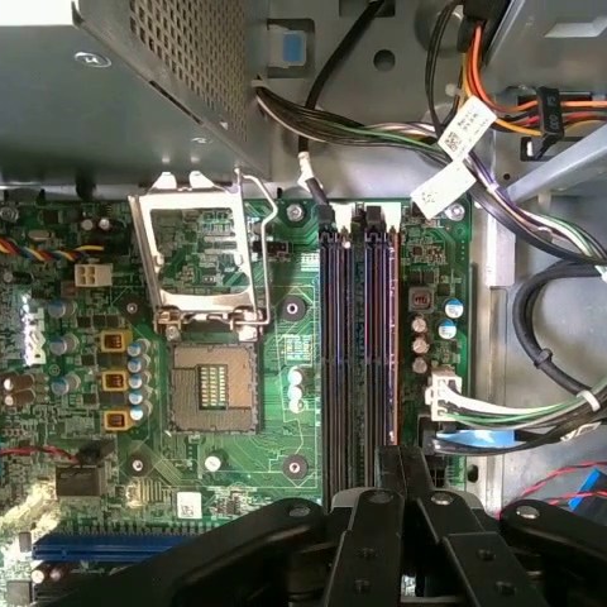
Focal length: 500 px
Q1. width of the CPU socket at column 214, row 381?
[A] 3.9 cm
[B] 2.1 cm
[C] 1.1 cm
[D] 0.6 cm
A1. [A] 3.9 cm

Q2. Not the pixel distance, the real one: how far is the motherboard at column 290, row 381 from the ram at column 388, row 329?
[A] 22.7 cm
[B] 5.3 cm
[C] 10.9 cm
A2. [B] 5.3 cm

